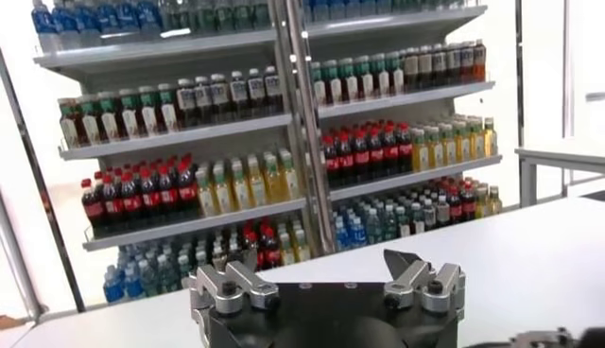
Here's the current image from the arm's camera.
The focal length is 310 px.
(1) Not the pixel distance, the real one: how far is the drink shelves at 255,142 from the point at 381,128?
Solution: 0.61 m
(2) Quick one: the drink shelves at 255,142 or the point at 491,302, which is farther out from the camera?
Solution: The drink shelves at 255,142
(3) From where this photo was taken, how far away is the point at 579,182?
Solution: 2.29 m
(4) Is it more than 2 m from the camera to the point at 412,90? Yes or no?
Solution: No
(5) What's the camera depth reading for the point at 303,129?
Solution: 1.20 m
